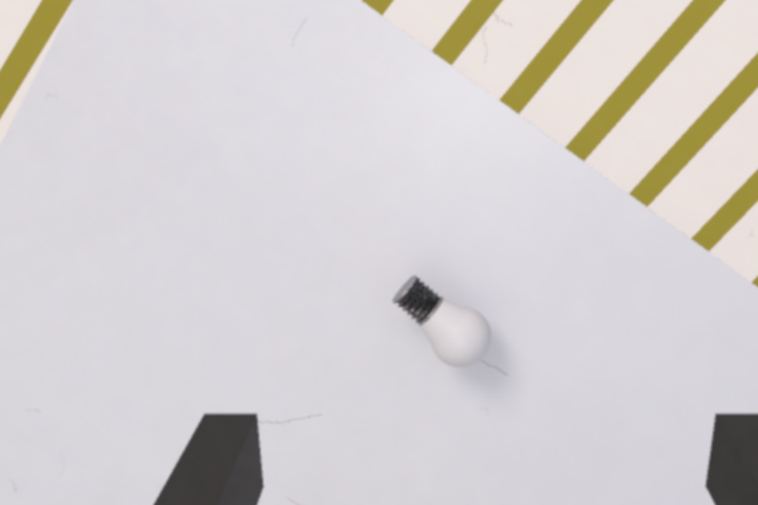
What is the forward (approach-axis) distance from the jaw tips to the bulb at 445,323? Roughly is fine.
64 millimeters

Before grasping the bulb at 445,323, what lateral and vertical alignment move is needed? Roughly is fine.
10 millimeters left, 3 millimeters up

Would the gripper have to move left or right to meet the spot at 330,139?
left

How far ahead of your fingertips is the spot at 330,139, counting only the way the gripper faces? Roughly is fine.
86 millimeters

